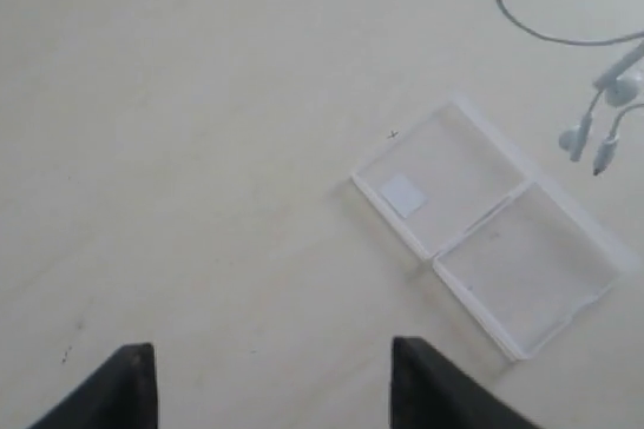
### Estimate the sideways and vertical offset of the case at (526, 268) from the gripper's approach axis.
0.195 m right, 0.110 m down.

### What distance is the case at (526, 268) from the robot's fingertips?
0.374 m.

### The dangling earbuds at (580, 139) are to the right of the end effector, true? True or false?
True.

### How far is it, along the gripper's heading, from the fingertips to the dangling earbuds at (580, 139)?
0.356 m.

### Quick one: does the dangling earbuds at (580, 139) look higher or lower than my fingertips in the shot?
Higher.

